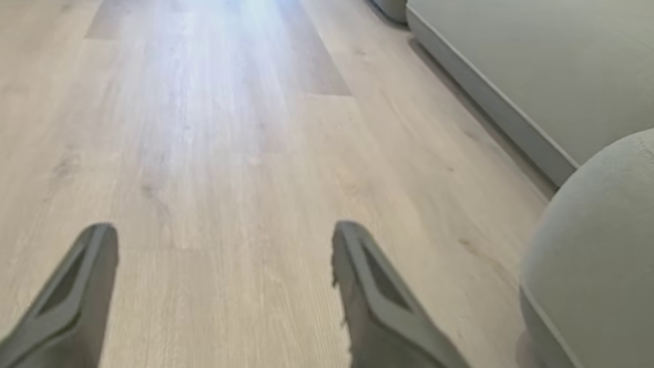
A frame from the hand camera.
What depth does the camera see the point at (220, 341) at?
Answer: 27.9 in
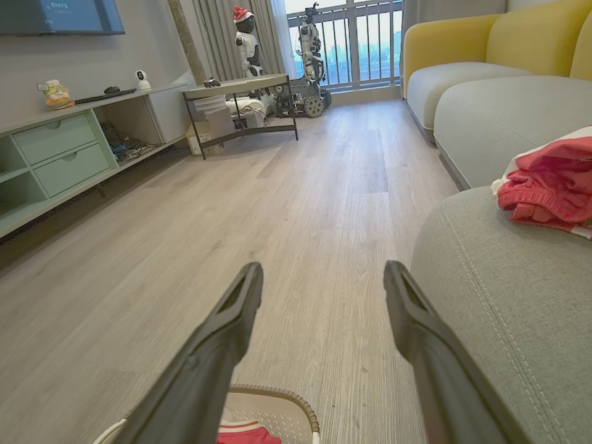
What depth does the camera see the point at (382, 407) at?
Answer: 21.8 in
